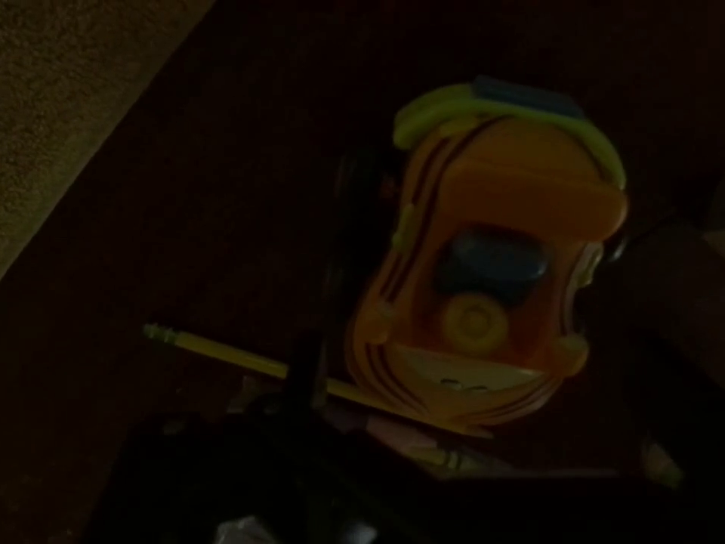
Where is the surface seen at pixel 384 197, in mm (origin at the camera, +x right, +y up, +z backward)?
(8, 25, -190)

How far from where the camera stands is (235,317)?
244 mm

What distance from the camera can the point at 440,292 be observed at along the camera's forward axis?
169 mm

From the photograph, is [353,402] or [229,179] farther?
[353,402]

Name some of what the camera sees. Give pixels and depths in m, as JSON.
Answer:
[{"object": "pencil", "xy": [218, 351], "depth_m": 0.250}, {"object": "car", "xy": [513, 205], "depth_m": 0.148}]

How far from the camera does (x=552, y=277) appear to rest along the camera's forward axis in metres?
0.162

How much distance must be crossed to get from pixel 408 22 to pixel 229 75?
0.062 metres

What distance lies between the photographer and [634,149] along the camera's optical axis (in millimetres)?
193

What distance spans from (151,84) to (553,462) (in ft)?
0.805

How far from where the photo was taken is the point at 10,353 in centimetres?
26.5

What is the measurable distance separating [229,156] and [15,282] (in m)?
0.118

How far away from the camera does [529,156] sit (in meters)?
0.147

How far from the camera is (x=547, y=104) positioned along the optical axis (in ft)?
0.532

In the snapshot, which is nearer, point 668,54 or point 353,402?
point 668,54

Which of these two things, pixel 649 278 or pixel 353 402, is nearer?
pixel 649 278

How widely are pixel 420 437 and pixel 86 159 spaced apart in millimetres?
187

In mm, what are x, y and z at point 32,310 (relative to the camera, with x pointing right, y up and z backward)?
(-148, -17, -251)

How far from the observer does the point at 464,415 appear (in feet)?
0.617
